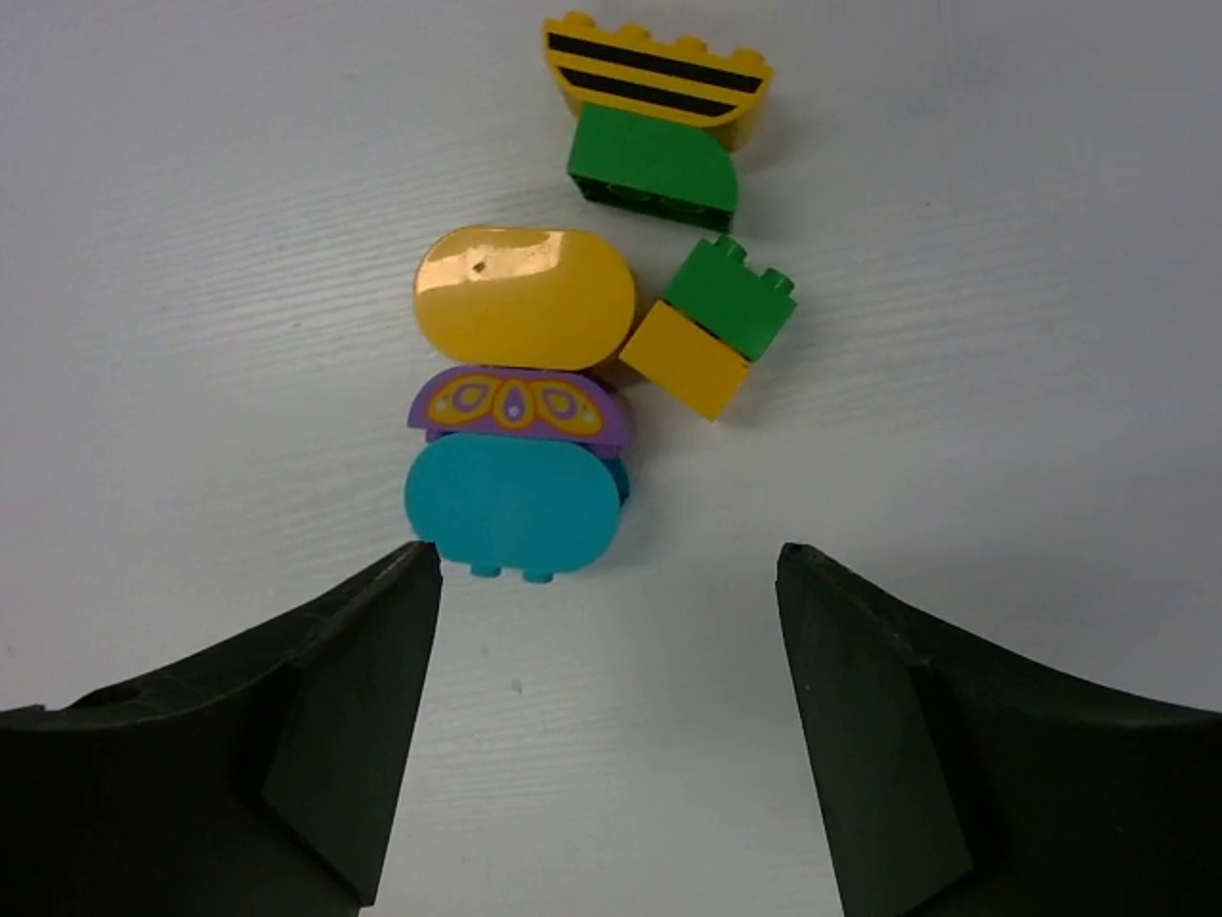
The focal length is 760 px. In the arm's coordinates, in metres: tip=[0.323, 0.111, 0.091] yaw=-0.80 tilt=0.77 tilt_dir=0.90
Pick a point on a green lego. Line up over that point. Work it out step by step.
Green lego: pixel (739, 304)
Where the gripper would land: (646, 495)
Offset right in the picture ≈ 0.028 m
Offset up in the picture ≈ 0.055 m
Picture right, in the arm's axes = (cos(yaw), sin(yaw)) = (cos(-0.80), sin(-0.80)) = (0.697, -0.717)
Picture up, in the arm's axes = (-sin(yaw), cos(yaw)) = (0.717, 0.697)
Move = offset right × picture right + offset up × picture up = 0.028 × (0.697, -0.717) + 0.055 × (0.717, 0.697) = (0.059, 0.018) m
Goal = tip + move = (0.323, 0.111) + (0.059, 0.018) = (0.382, 0.129) m
Distance to move = √(0.059² + 0.018²) = 0.062 m
Lined up already (within 0.02 m)? 0.062 ≥ 0.02, so no
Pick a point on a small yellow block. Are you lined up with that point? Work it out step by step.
Small yellow block: pixel (673, 352)
Where the gripper would land: (646, 495)
Offset right in the picture ≈ 0.011 m
Offset up in the picture ≈ 0.043 m
Picture right, in the arm's axes = (cos(yaw), sin(yaw)) = (cos(-0.80), sin(-0.80)) = (0.697, -0.717)
Picture up, in the arm's axes = (-sin(yaw), cos(yaw)) = (0.717, 0.697)
Move = offset right × picture right + offset up × picture up = 0.011 × (0.697, -0.717) + 0.043 × (0.717, 0.697) = (0.038, 0.022) m
Goal = tip + move = (0.323, 0.111) + (0.038, 0.022) = (0.361, 0.133) m
Distance to move = √(0.038² + 0.022²) = 0.044 m
Lined up (within 0.02 m)? 0.044 ≥ 0.02, so no
